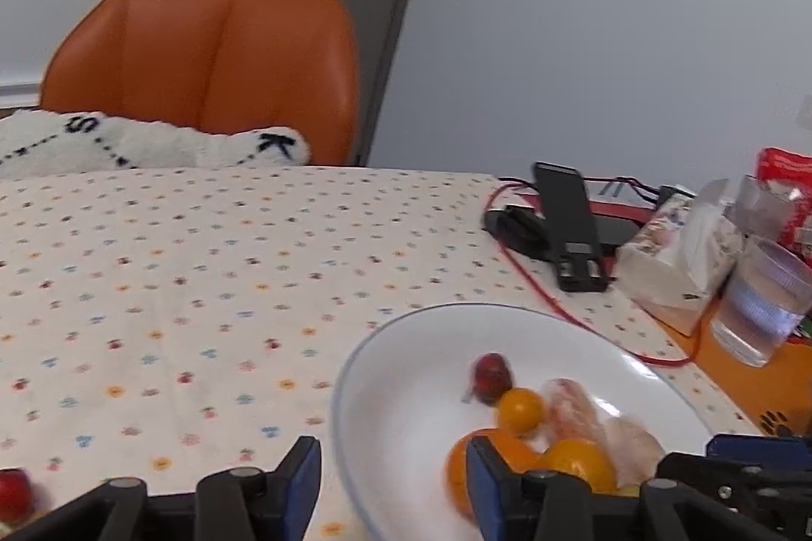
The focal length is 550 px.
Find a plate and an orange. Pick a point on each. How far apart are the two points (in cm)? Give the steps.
Plate: at (399, 410), depth ≈ 25.9 cm
Orange: at (518, 410), depth ≈ 26.3 cm
Offset in the image plane ≈ 5.8 cm
Depth offset = 26.3 − 25.9 = 0.4 cm
Distance = √(offset in the image plane² + depth offset²) = √(5.8² + 0.4²) = 5.8 cm
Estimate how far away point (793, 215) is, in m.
0.54
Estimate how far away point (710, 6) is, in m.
0.75
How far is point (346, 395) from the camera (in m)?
0.23
